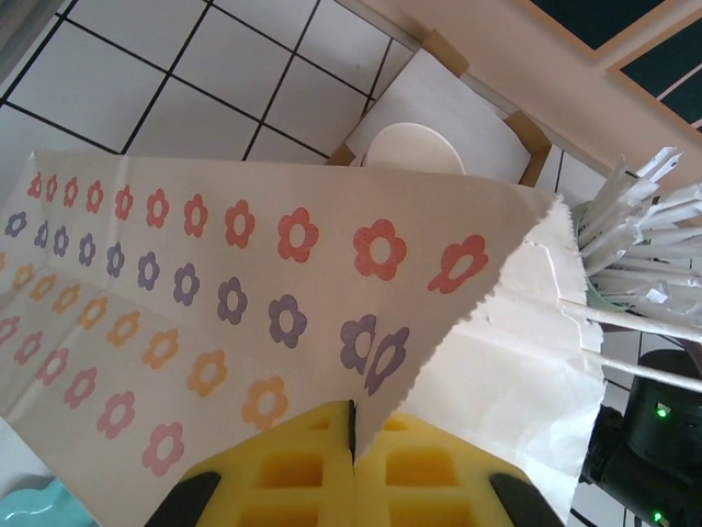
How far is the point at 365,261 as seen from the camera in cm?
12.3

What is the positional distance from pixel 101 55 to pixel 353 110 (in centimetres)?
26.0

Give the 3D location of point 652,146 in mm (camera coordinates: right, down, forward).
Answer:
(441, -174, 625)

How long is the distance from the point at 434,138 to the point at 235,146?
0.209 metres

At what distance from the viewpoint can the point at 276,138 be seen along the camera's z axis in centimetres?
46.0

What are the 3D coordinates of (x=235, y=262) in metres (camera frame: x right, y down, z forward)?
(-0.043, -0.001, 0.165)

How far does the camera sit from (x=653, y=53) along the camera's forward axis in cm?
50.5

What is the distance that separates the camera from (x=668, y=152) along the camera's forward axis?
36.5cm

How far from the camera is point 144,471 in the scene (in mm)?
154

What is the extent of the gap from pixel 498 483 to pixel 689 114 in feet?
2.284

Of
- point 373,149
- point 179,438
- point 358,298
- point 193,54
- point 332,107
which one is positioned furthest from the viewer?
point 332,107

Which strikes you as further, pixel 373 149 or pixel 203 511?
pixel 373 149

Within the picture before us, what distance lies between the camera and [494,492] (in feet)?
0.195

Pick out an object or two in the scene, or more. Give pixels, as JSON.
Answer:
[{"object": "paper bag", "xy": [218, 247]}]

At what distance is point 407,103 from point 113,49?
0.307 metres

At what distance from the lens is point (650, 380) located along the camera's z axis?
0.273m

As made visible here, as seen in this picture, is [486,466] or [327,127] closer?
[486,466]

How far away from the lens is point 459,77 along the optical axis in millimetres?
592
